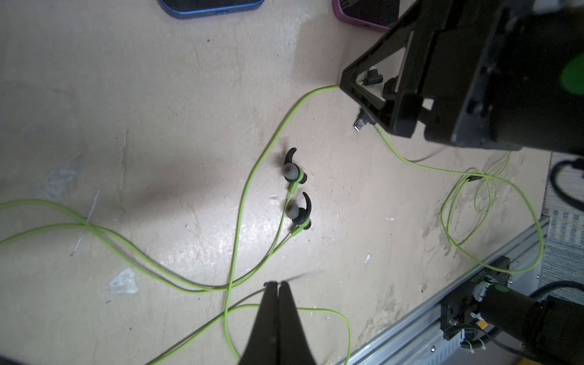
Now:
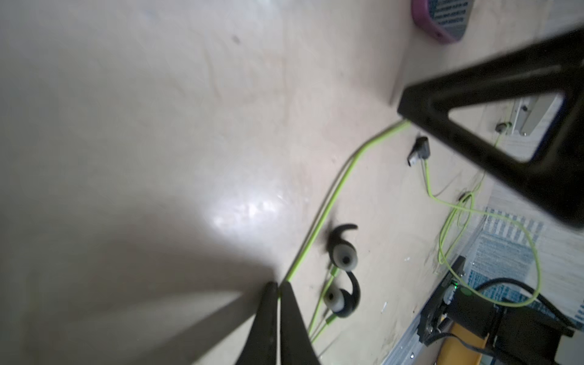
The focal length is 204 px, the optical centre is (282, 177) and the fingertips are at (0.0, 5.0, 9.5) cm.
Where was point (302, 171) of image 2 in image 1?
[255, 111]
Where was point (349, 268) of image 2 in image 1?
[292, 177]
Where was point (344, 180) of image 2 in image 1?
[288, 119]
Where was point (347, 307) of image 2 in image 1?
[301, 216]
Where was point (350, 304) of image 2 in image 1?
[302, 213]
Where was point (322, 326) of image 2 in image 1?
[288, 238]
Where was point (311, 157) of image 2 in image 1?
[262, 104]
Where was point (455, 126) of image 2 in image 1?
[364, 91]
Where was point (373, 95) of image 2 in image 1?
[309, 68]
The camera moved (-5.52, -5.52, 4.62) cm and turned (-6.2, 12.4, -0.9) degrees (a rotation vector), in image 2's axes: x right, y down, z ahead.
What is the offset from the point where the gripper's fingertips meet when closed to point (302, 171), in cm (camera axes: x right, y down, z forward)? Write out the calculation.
Same point in image 1: (255, 111)
Lens distortion: small
With the camera's turn undone = (255, 111) rotated by (6.2, -12.4, 0.9) degrees = (207, 80)
Shift in x = 207 - 302 = -95 px
Pixels from centre = 207 - 282 = -75 px
Depth = (focal length * move right - pixels from centre * move ahead) / shift = (204 * (-5.52) - (-75) * 4.62) / (-95) = (-1126.08 - (-346.5)) / (-95) = -779.58 / (-95) = 8.2 cm
Right of the camera = (x - centre x) * depth / focal length = (302 - 282) * 8.2 / 204 = 0.8 cm
Down from the camera = (y - centre y) * depth / focal length = (171 - 177) * 8.2 / 204 = -0.2 cm
From the fingertips = (right, down, depth) - fingertips = (0.8, -0.2, 8.2) - (0.0, 5.0, 9.5) = (0.8, -5.2, -1.3) cm
If I closed now, would that point be between the fingertips? no
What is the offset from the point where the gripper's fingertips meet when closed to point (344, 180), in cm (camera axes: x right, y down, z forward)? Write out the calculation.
Same point in image 1: (288, 119)
Lens distortion: small
With the camera's turn undone = (288, 119) rotated by (6.2, -12.4, 0.9) degrees = (244, 93)
Shift in x = 244 - 344 = -100 px
Pixels from centre = 244 - 282 = -38 px
Depth = (focal length * move right - pixels from centre * move ahead) / shift = (204 * (-5.52) - (-38) * 4.62) / (-100) = (-1126.08 - (-175.56)) / (-100) = -950.52 / (-100) = 9.5 cm
Right of the camera = (x - centre x) * depth / focal length = (344 - 282) * 9.5 / 204 = 2.9 cm
Down from the camera = (y - centre y) * depth / focal length = (180 - 177) * 9.5 / 204 = 0.1 cm
From the fingertips = (right, down, depth) - fingertips = (2.9, 0.1, 9.5) - (0.0, 5.0, 9.5) = (2.9, -4.9, 0.0) cm
If I closed now, would that point be between the fingertips? no
